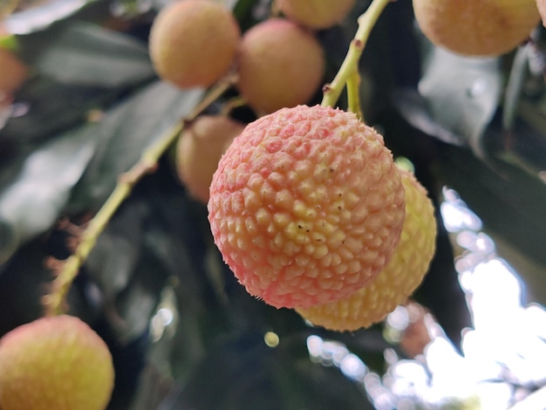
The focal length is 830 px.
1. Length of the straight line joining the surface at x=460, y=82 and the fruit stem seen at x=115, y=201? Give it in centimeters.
9.3
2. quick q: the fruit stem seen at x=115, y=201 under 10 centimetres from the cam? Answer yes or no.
No.
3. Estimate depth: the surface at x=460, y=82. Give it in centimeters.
21.3
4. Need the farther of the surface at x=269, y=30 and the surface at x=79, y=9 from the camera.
surface at x=79, y=9
